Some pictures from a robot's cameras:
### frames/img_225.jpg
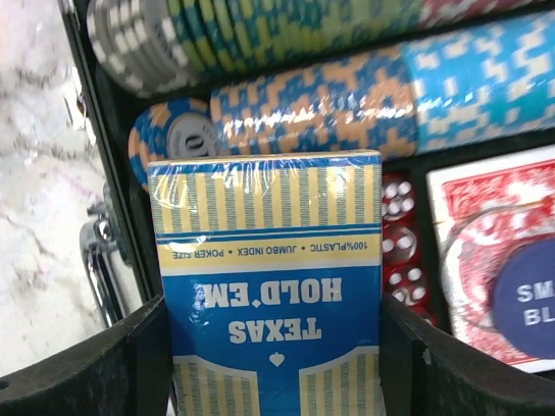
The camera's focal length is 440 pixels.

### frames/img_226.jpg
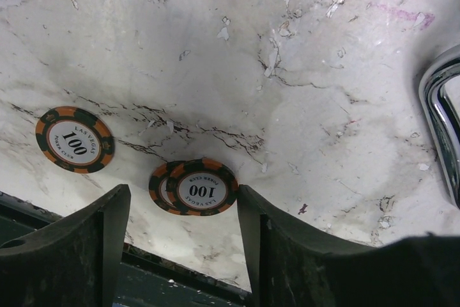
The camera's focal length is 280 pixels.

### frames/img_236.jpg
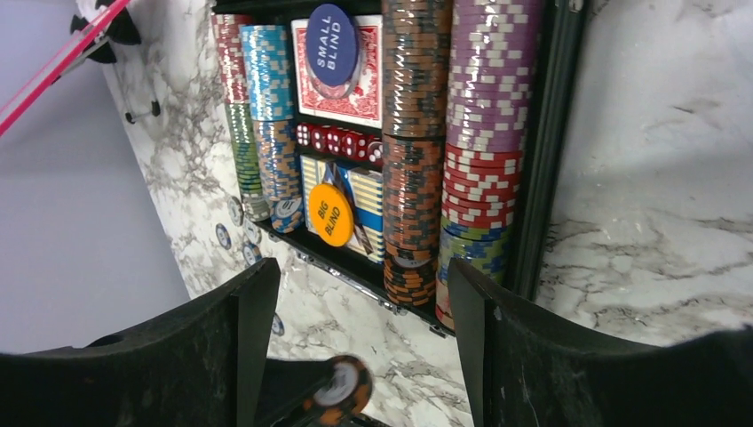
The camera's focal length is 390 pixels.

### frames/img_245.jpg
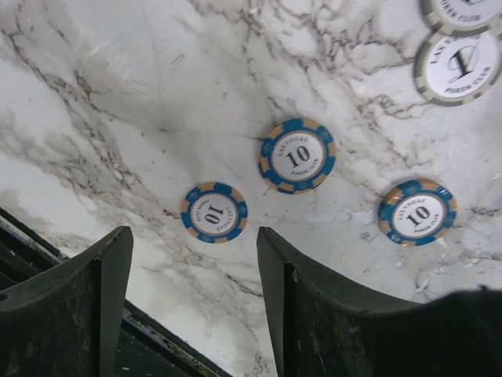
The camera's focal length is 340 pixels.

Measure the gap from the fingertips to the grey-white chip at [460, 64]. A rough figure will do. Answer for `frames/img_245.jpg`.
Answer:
Approximately 15 cm.
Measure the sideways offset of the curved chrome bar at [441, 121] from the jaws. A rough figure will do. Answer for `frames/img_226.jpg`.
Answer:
Right: 11 cm.
